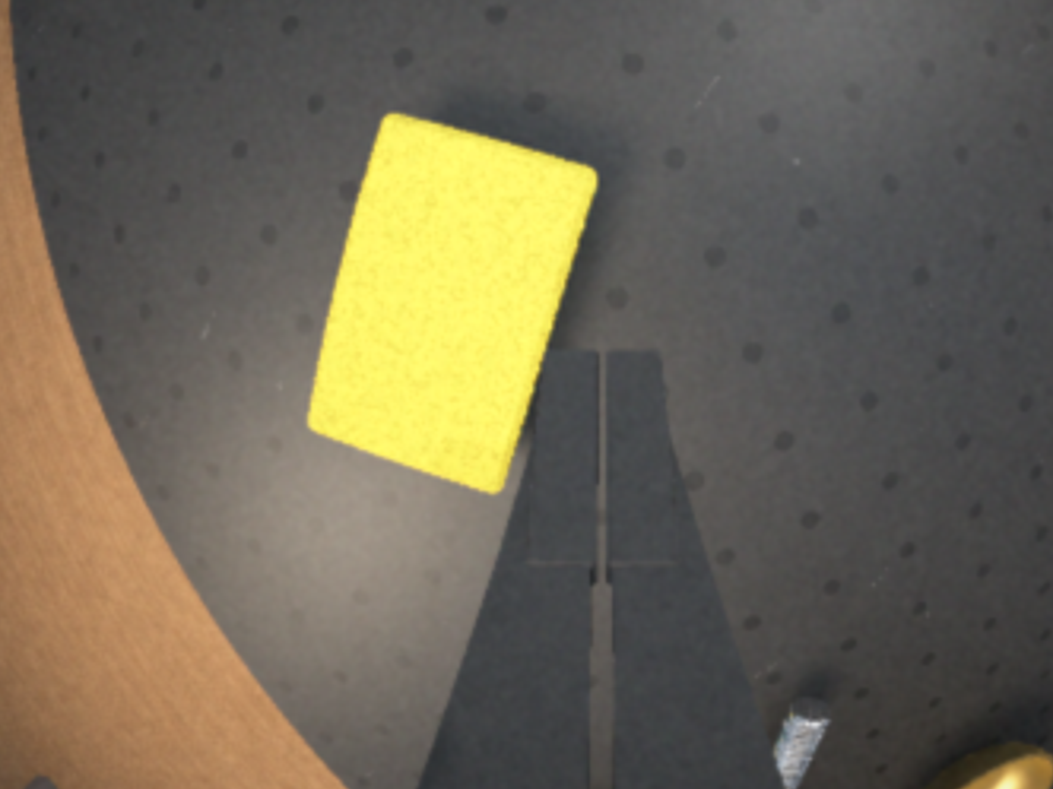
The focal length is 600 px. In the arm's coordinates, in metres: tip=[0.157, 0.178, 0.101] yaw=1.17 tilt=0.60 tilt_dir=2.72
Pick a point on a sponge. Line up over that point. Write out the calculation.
Sponge: at (448, 299)
Where the gripper would land if lowered vertically: (597, 311)
Gap right in the image ≈ -0.036 m
Gap up in the image ≈ 0.005 m
Image right, in the arm's axes = (cos(yaw), sin(yaw)) = (cos(1.17), sin(1.17)) = (0.390, 0.921)
Image up, in the arm's axes = (-sin(yaw), cos(yaw)) = (-0.921, 0.390)
Move = gap right × image right + gap up × image up = -0.036 × (0.390, 0.921) + 0.005 × (-0.921, 0.390) = (-0.019, -0.031) m
Target = tip + move = (0.157, 0.178) + (-0.019, -0.031) = (0.138, 0.147) m
Distance to move = √((-0.019)² + (-0.031)²) = 0.036 m
Lined up already (within 0.02 m)? 0.036 ≥ 0.02, so no
